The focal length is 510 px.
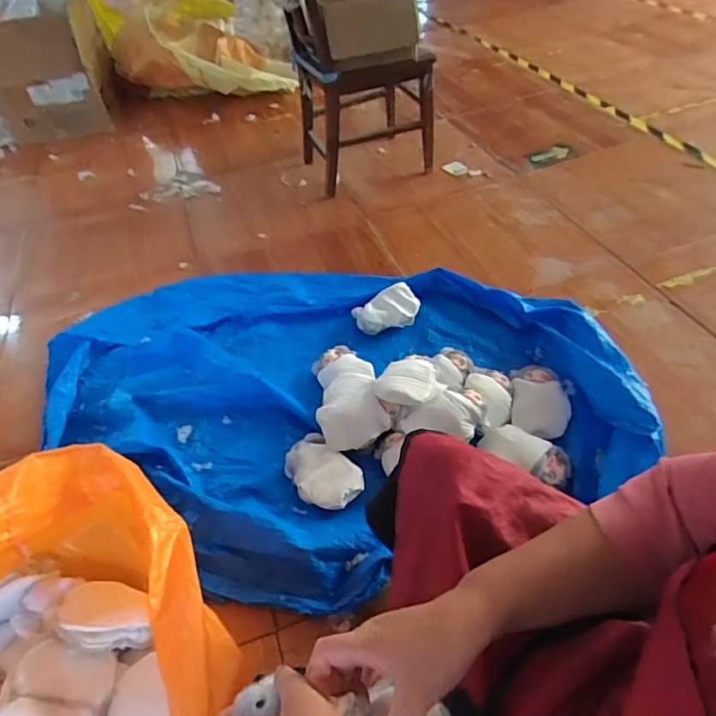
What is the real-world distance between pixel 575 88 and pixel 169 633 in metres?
2.74

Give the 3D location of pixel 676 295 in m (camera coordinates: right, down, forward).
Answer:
(0.855, -0.169, 1.378)

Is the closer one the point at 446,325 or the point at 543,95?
the point at 446,325

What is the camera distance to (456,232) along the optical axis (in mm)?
1677

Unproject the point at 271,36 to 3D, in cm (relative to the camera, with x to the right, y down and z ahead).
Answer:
(-41.1, -152.2, 242.7)

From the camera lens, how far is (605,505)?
43.0cm

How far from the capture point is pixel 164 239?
5.718ft

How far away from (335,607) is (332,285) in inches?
34.47

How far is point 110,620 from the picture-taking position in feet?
2.67

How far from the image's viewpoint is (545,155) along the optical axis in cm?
194.1

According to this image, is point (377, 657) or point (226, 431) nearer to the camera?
point (377, 657)

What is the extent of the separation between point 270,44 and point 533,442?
7.666ft

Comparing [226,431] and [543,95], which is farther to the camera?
[543,95]

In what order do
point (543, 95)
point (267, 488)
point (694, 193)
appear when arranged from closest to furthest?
point (267, 488) < point (694, 193) < point (543, 95)

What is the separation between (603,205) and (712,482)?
152.2cm

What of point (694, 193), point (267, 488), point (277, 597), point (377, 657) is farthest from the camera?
point (694, 193)

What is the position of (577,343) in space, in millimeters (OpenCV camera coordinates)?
(510, -35, 1191)

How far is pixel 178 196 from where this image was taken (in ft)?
6.45

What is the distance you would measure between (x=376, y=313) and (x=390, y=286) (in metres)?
0.11

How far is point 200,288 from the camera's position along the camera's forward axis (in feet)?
4.97

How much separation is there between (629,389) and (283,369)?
2.574ft

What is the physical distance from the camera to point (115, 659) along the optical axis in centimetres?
79.9

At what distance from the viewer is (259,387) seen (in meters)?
1.23
